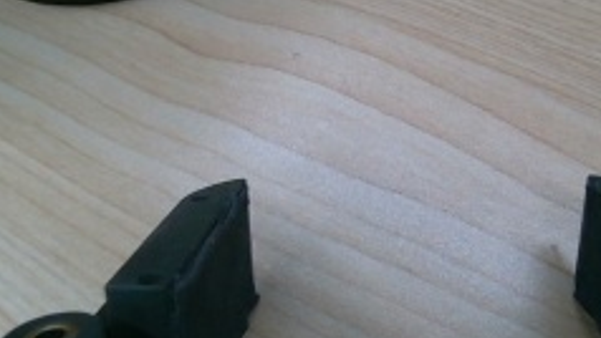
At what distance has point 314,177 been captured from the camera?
119 millimetres

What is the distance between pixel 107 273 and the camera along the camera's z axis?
113 millimetres

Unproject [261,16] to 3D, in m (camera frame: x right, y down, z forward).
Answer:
(-0.010, -0.040, 0.147)

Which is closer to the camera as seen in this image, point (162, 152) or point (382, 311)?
point (382, 311)

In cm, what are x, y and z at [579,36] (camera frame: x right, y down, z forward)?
(7.1, -3.4, 13.2)

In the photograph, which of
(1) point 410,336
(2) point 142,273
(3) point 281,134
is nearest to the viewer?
(2) point 142,273

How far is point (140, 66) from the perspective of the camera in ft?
0.464

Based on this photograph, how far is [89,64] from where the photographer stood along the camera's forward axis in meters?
0.143

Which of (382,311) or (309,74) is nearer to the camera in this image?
(382,311)

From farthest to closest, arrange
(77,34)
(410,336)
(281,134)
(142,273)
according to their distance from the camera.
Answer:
(77,34)
(281,134)
(410,336)
(142,273)

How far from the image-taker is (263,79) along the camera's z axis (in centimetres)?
13.5

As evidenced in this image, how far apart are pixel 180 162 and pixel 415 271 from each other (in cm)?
5.7

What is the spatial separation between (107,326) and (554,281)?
0.080 meters

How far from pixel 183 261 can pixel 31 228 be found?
0.219ft

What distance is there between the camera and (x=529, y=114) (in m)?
0.121

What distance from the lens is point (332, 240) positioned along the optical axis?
11.1 cm

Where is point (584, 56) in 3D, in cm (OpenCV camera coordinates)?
(7.1, -2.8, 12.9)

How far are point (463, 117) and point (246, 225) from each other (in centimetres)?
6.2

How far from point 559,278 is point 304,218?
52 mm

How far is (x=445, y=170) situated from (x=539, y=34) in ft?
0.160

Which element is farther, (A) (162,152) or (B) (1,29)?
(B) (1,29)

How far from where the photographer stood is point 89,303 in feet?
0.363

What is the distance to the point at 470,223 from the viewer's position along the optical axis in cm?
10.9
